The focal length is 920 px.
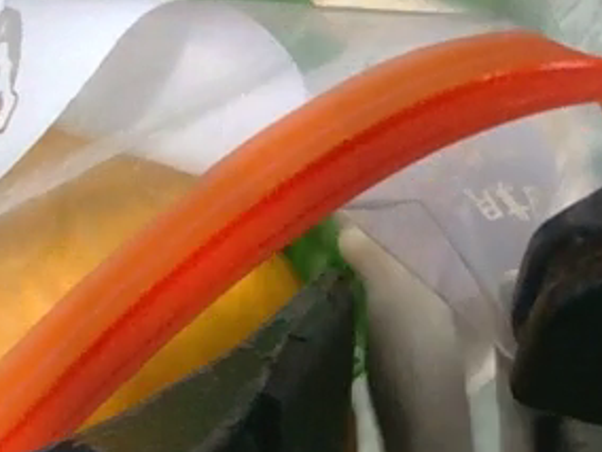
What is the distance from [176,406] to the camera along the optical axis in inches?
3.72

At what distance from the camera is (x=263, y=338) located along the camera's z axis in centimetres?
11.4

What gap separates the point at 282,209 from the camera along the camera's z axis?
82mm

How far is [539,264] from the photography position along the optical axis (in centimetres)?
7.7

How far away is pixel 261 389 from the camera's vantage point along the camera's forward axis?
0.096m

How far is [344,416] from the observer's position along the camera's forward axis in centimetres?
13.2

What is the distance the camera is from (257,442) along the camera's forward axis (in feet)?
0.280

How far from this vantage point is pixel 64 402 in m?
0.089

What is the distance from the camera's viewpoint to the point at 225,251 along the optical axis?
0.276 feet
